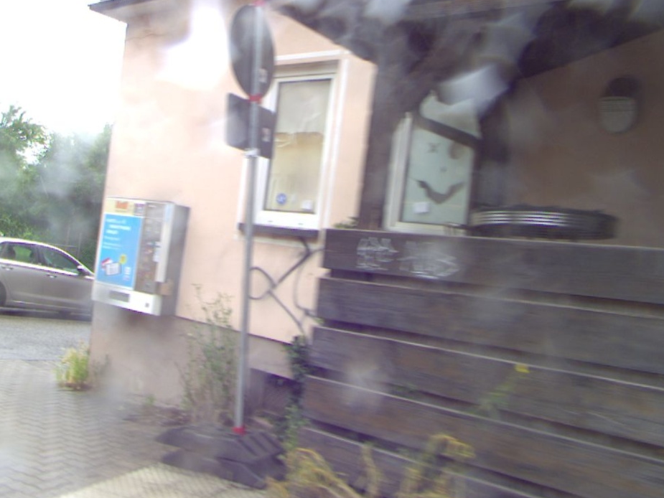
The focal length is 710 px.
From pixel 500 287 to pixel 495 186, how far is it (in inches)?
72.9

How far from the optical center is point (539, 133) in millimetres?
4891

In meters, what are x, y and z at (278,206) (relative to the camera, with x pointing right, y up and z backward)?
(-0.48, 0.36, -6.21)

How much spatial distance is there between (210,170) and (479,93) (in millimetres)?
2826

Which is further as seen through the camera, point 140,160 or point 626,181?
point 140,160

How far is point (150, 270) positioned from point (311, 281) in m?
1.66

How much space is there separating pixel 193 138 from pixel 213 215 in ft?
2.57

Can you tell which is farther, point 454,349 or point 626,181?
point 626,181

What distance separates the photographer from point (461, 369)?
3.21m

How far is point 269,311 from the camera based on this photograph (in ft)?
19.7

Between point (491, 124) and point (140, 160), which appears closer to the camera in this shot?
point (491, 124)

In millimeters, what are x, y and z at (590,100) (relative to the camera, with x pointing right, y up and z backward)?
(1589, 895, -4729)

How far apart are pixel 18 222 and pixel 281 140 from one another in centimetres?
3610

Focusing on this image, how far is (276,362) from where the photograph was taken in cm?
595

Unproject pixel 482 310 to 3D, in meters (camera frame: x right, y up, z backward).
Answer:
(0.63, -0.26, -3.18)

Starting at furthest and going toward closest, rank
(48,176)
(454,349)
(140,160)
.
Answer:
(48,176), (140,160), (454,349)

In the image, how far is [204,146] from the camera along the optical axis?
6.60 metres

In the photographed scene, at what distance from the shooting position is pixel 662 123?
4506mm

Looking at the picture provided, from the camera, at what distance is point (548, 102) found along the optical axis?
16.0 ft

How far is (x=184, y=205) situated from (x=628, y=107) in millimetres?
3835

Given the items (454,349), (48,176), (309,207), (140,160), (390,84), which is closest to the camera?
(454,349)

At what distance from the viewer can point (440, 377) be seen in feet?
10.6

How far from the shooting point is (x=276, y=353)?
5931 millimetres
